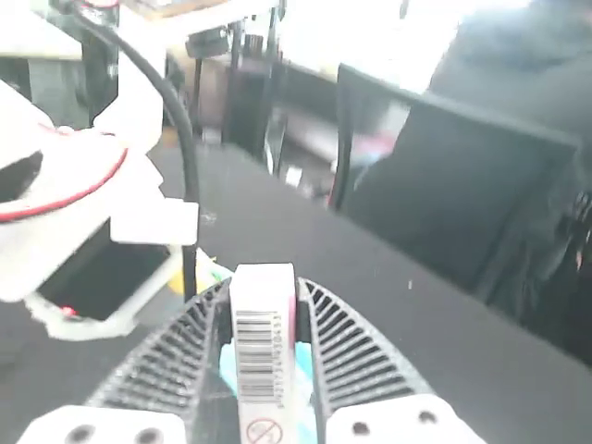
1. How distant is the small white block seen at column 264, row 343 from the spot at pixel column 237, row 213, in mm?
Around 456 millimeters, point to point.
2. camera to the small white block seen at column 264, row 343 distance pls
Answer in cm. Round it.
12 centimeters or so.
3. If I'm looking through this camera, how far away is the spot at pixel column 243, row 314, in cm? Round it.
About 12 centimeters.
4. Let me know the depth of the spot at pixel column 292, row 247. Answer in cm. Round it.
51 centimeters or so.
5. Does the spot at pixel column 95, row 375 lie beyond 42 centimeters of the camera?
no
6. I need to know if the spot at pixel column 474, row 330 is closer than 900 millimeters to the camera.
yes
